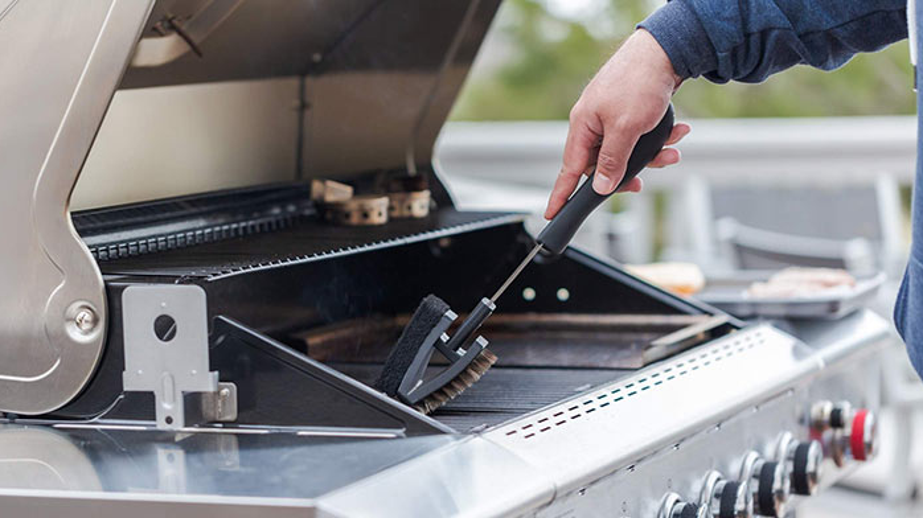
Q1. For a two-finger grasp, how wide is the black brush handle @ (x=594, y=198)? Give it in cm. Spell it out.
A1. Three centimetres

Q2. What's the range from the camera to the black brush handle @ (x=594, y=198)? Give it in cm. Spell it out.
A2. One hundred ninety-eight centimetres

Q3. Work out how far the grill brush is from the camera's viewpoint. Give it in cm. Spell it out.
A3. One hundred ninety centimetres

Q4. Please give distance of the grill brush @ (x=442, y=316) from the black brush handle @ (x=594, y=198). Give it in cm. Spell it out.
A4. Twenty-one centimetres

